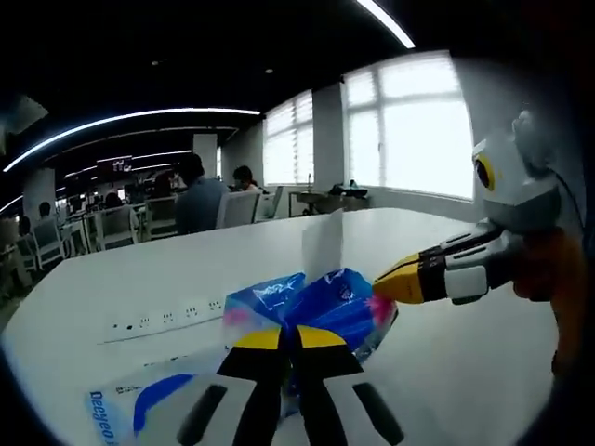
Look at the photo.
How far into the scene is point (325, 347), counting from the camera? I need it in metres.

0.081 metres from the camera.

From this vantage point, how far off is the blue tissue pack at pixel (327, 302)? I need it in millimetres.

That's 146 millimetres.

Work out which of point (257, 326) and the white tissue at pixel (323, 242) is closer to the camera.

Point (257, 326), I think.

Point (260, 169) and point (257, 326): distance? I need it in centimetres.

The distance is about 495.0 centimetres.

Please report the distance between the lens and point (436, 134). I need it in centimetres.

143.4 centimetres, roughly.

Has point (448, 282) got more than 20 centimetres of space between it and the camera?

No

